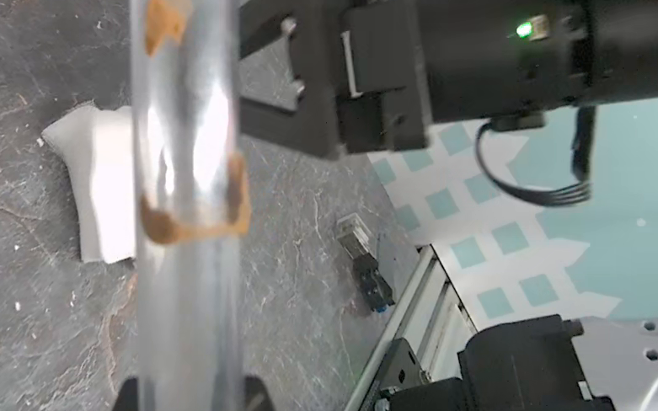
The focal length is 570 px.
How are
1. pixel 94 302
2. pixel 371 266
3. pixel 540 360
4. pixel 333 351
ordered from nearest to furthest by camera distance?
pixel 94 302, pixel 540 360, pixel 333 351, pixel 371 266

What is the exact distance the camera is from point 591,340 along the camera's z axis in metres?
0.426

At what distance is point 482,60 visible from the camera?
0.693 ft

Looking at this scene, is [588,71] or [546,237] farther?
[546,237]

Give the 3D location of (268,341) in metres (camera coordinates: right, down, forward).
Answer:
(-0.044, 0.082, 0.400)

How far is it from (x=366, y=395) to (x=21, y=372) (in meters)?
0.306

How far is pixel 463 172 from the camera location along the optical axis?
0.732m

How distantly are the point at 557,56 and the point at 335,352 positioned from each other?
311mm

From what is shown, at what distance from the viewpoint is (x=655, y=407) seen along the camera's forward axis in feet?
1.312

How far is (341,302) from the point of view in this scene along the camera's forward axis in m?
0.514

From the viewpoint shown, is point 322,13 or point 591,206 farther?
point 591,206

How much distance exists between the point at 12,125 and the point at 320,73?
170 mm

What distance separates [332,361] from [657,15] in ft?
1.070

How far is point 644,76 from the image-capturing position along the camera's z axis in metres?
0.215

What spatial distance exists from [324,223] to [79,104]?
27.5cm

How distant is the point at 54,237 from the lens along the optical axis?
0.268m

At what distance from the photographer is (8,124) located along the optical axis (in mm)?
262

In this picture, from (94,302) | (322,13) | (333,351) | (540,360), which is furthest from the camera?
(333,351)

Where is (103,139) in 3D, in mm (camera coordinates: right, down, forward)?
(-114, -30, 269)

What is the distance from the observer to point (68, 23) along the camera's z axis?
326mm

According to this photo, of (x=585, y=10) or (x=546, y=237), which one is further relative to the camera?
(x=546, y=237)

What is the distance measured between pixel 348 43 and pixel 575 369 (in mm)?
294

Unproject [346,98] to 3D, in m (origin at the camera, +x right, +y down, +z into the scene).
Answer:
(0.005, -0.037, 0.208)
